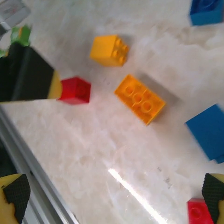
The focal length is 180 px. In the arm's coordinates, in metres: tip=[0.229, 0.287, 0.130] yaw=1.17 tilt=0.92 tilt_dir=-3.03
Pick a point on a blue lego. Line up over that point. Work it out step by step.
Blue lego: pixel (216, 132)
Going straight down, the gripper lands at: (179, 178)
Gap right in the image ≈ 0.043 m
Gap up in the image ≈ 0.037 m
Image right, in the arm's axes = (cos(yaw), sin(yaw)) = (cos(1.17), sin(1.17)) = (0.390, 0.921)
Image up, in the arm's axes = (-sin(yaw), cos(yaw)) = (-0.921, 0.390)
Move = gap right × image right + gap up × image up = 0.043 × (0.390, 0.921) + 0.037 × (-0.921, 0.390) = (-0.017, 0.054) m
New position = tip + move = (0.229, 0.287) + (-0.017, 0.054) = (0.212, 0.341) m
Length of the move = √((-0.017)² + 0.054²) = 0.057 m
Lined up before the move (within 0.02 m)? 0.057 ≥ 0.02, so no
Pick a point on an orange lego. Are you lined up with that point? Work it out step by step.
Orange lego: pixel (140, 99)
Going straight down, the gripper lands at: (179, 178)
Gap right in the image ≈ -0.029 m
Gap up in the image ≈ 0.087 m
Image right, in the arm's axes = (cos(yaw), sin(yaw)) = (cos(1.17), sin(1.17)) = (0.390, 0.921)
Image up, in the arm's axes = (-sin(yaw), cos(yaw)) = (-0.921, 0.390)
Move = gap right × image right + gap up × image up = -0.029 × (0.390, 0.921) + 0.087 × (-0.921, 0.390) = (-0.091, 0.007) m
New position = tip + move = (0.229, 0.287) + (-0.091, 0.007) = (0.138, 0.294) m
Length of the move = √((-0.091)² + 0.007²) = 0.091 m
Lined up (within 0.02 m)? 0.091 ≥ 0.02, so no
